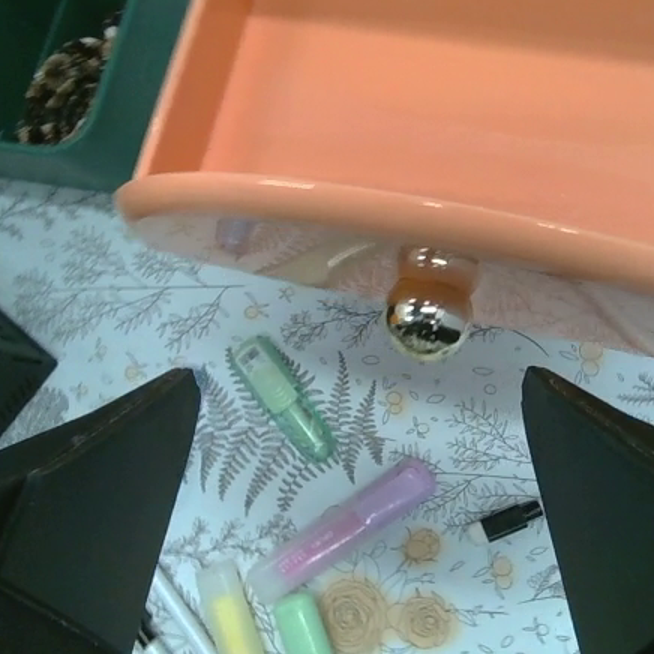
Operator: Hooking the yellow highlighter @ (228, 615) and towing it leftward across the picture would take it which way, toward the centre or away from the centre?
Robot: away from the centre
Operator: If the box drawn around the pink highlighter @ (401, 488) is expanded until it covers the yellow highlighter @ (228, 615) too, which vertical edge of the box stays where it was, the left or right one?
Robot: right
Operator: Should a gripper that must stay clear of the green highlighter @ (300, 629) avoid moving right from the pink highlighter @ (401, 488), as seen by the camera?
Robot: no
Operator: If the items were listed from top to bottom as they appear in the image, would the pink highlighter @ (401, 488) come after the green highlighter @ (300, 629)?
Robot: no
